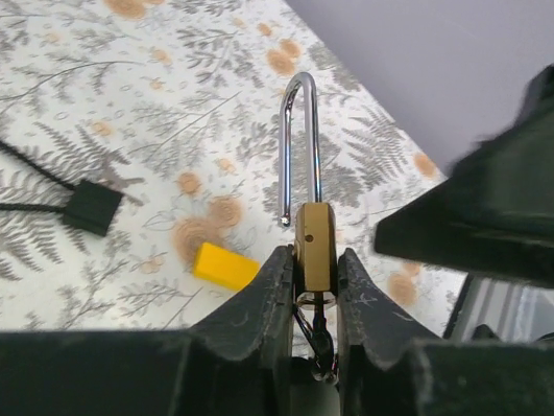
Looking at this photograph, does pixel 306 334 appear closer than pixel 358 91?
Yes

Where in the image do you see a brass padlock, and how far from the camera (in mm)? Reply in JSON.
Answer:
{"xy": [314, 247], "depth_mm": 125}

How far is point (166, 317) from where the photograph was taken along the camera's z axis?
0.33 meters

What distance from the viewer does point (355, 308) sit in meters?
0.09

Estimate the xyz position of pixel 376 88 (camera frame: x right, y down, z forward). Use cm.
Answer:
(14.6, -17.5, 64.6)

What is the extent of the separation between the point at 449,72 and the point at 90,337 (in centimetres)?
62.8

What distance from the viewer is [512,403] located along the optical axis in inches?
1.17

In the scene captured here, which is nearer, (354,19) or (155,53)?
(155,53)

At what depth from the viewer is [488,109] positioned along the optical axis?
57.6cm

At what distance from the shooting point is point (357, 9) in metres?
0.61

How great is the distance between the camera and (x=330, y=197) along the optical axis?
1.558ft

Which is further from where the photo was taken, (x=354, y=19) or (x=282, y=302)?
(x=354, y=19)

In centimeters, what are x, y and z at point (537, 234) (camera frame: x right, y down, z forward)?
(5.1, 0.5, 8.4)

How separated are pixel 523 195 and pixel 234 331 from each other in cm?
6.1

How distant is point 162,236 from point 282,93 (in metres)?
0.24

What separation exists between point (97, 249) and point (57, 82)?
150 mm

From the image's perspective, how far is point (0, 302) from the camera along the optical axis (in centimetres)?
28.2

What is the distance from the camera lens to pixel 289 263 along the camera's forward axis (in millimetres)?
127
